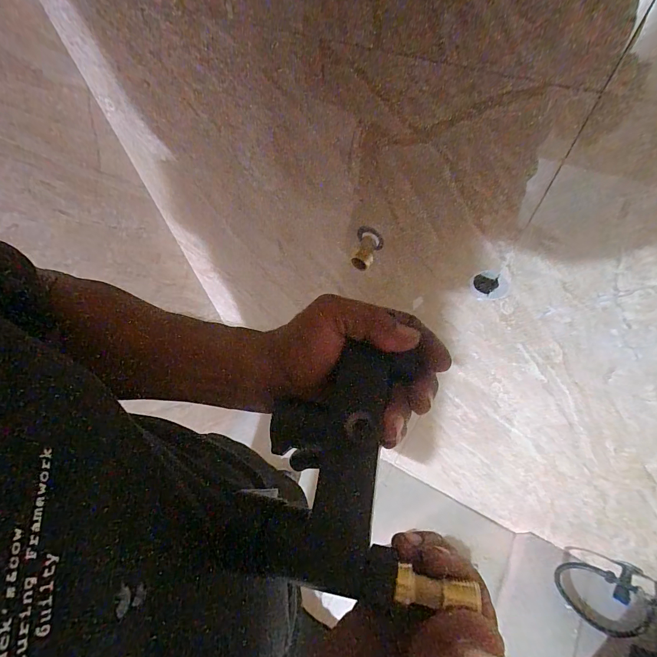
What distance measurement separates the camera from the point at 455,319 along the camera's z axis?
0.463 m

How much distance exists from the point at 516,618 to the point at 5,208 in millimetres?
1448

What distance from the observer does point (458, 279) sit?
1.338ft

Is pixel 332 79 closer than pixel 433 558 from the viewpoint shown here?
No

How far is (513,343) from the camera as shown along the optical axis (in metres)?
0.448

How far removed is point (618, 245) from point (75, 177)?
25.07 inches

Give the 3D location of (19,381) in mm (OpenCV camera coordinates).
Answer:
(-215, 37, 250)

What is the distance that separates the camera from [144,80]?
411mm

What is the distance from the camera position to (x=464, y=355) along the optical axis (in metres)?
0.518

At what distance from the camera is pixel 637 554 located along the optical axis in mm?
772

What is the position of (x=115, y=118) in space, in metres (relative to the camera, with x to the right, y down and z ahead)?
(-0.289, -0.285, 0.489)

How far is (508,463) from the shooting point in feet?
2.439

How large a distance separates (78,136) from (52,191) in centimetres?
8.2

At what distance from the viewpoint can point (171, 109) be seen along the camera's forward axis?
0.428m

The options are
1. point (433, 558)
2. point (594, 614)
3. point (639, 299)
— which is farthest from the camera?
point (594, 614)

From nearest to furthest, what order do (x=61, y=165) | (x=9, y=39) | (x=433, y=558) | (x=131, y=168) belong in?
(x=433, y=558)
(x=9, y=39)
(x=61, y=165)
(x=131, y=168)

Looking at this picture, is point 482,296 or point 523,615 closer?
point 482,296

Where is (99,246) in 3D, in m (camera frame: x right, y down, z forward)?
(-0.369, -0.133, 0.580)

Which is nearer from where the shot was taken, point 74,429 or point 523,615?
point 74,429

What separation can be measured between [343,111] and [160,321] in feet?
0.797

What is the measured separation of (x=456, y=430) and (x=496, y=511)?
0.514m

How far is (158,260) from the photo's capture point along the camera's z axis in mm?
692

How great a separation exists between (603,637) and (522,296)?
109.6 cm
